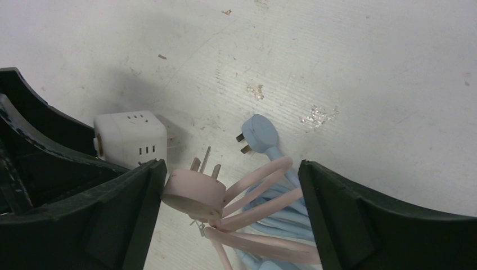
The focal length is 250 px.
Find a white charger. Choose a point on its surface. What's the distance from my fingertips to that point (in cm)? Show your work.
Where the fingertips would meet: at (231, 164), depth ≈ 14.9 cm
White charger: at (130, 140), depth ≈ 22.3 cm
Forward = object depth - fingertip depth = 22.3 - 14.9 = 7.4 cm
Right of the fingertips ≈ -9.4 cm
Down from the fingertips ≈ -1.3 cm
Distance = √(forward² + right² + down²) = √(7.4² + (-9.4)² + (-1.3)²) = 12.0 cm
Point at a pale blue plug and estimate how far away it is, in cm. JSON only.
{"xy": [259, 134], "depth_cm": 25.2}
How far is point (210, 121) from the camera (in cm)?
27.5
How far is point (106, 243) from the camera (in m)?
0.08
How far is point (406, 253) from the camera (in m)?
0.06
